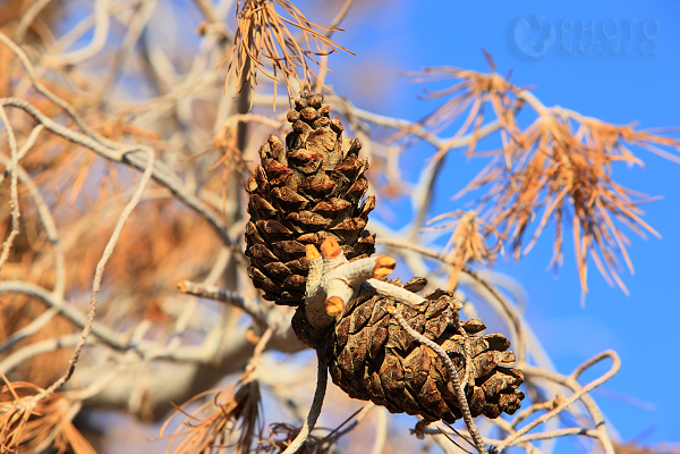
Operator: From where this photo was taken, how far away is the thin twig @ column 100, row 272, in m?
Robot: Looks like 0.334 m.
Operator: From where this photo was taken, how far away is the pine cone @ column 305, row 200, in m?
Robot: Looks like 0.296 m.
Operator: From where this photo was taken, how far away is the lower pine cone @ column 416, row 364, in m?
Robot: Looks like 0.275 m.
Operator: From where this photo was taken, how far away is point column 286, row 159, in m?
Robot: Looks like 0.301 m.
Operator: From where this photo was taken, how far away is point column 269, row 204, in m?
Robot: Looks like 0.300 m.
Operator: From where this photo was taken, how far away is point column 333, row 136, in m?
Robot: Looks like 0.304 m.
